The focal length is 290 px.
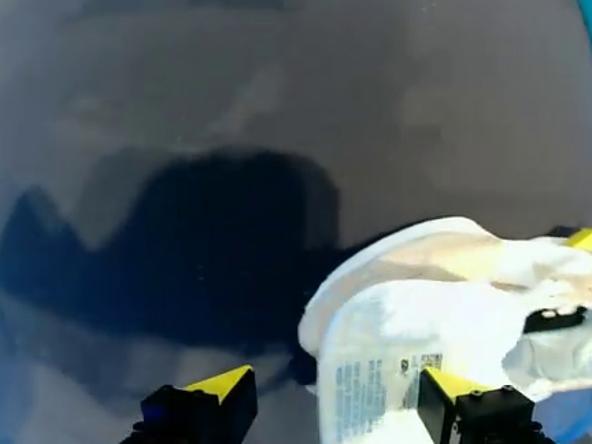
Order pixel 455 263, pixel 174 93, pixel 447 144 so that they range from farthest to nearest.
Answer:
pixel 447 144, pixel 174 93, pixel 455 263

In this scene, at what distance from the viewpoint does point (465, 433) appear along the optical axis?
0.052 meters

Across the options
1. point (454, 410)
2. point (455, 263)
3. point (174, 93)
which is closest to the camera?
point (454, 410)

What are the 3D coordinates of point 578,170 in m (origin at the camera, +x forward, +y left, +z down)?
(0.199, -0.300, -0.072)

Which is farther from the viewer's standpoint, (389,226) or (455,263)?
(389,226)

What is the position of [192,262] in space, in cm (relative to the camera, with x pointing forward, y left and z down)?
(16.4, 6.2, 2.2)

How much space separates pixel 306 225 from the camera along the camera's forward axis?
0.560 ft

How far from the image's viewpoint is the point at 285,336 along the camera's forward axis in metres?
0.173

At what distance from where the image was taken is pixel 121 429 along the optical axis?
16.0cm

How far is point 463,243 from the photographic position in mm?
142

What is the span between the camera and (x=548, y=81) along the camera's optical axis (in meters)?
0.188

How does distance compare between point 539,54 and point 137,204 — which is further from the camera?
point 539,54

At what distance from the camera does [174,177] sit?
160 millimetres

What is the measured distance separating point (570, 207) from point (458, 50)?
0.650 ft

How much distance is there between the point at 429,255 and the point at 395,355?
2.27 inches

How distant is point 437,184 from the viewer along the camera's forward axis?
7.04 inches

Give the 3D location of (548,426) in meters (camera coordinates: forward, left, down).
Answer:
(0.226, -0.378, 0.304)

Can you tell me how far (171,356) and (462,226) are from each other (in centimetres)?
21.2

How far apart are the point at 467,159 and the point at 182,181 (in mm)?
191

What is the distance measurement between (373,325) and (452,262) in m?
0.061

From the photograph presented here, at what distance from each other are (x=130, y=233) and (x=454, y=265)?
0.186 meters

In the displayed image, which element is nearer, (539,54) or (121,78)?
(121,78)

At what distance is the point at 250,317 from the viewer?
6.69 inches
